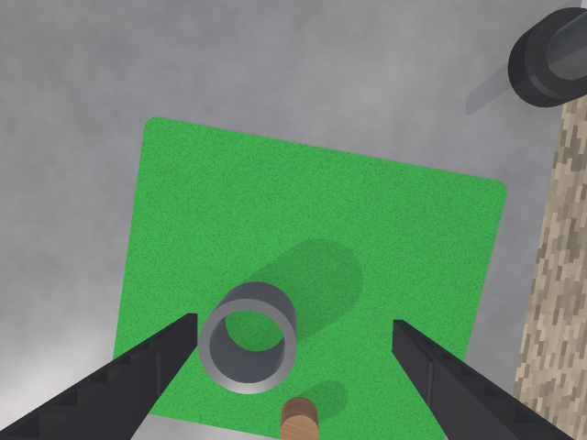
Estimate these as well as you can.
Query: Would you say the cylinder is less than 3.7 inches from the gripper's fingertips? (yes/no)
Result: no
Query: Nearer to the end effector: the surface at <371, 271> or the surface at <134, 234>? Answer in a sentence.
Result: Checking the surface at <134, 234> against the surface at <371, 271>, the one nearer my gripper is the surface at <371, 271>.
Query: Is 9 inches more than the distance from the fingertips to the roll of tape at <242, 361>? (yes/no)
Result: yes
